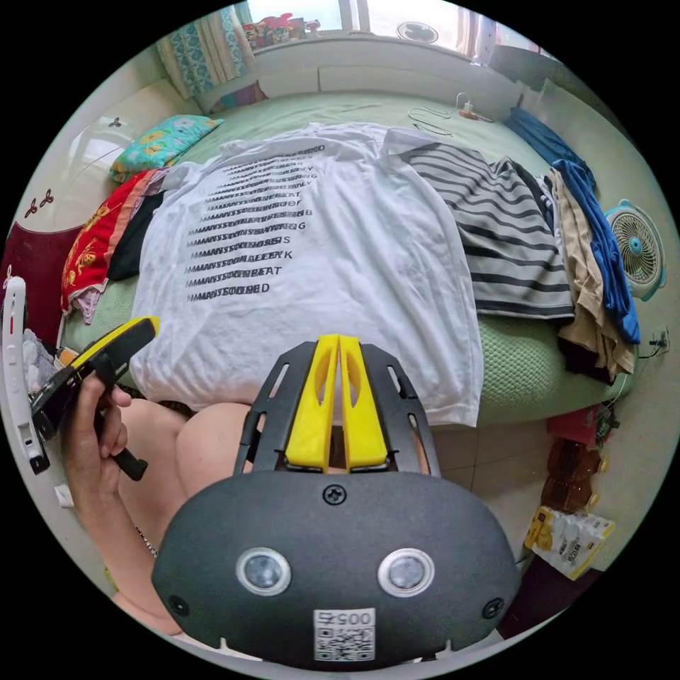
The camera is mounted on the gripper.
From the camera, how far is the surface at (394, 190)?
Answer:
around 0.231 metres
The surface at (304, 196) — depth?
Answer:
around 0.257 metres
Please tell me the depth of the surface at (489, 384) as seen from the camera.
Answer:
around 0.189 metres
How far does the camera sit from the surface at (499, 282)?
Answer:
around 0.181 metres
For this photo, is the surface at (397, 435) or the surface at (239, 360) closer to the camera?
Answer:
the surface at (397, 435)
What's the camera depth reading for the surface at (352, 253)?
Answer:
around 0.231 metres
